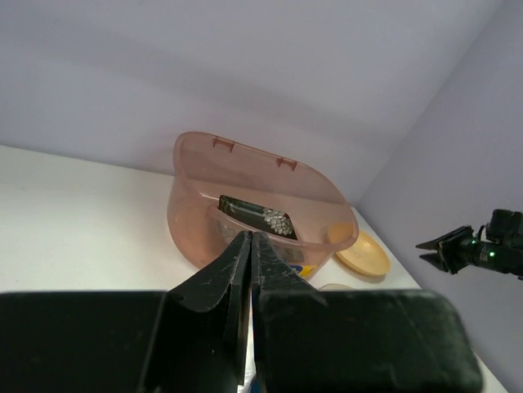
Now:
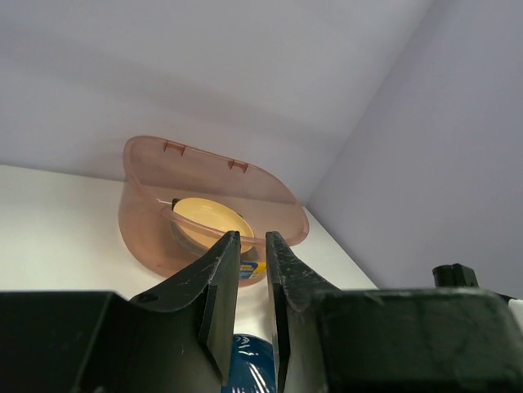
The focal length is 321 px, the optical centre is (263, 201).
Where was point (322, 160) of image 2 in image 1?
[375, 159]
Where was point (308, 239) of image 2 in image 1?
[356, 242]
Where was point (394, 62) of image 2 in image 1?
[462, 53]
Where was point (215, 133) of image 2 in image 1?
[264, 129]
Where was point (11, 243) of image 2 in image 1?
[70, 232]
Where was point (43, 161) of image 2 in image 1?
[101, 155]
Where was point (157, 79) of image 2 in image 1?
[209, 75]
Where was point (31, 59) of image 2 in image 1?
[94, 58]
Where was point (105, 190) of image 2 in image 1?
[156, 184]
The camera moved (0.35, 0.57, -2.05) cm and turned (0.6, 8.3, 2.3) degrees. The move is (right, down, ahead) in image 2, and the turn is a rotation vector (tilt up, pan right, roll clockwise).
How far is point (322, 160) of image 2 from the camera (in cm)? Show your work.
Same point in image 1: (375, 159)
Lens distortion: small
Without the rotation = (375, 159) rotated by (-0.6, -8.3, -2.3) degrees = (323, 161)
Disparity in x = 323 - 322 = 1 px, too small to triangulate
Estimated depth ≈ 111.4 cm
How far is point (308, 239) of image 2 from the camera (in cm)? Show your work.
Same point in image 1: (356, 242)
Lens distortion: small
Without the rotation = (356, 242) rotated by (-0.6, -8.3, -2.3) degrees = (309, 241)
Disparity in y = 241 - 239 = 2 px, too small to triangulate
Estimated depth ≈ 100.2 cm
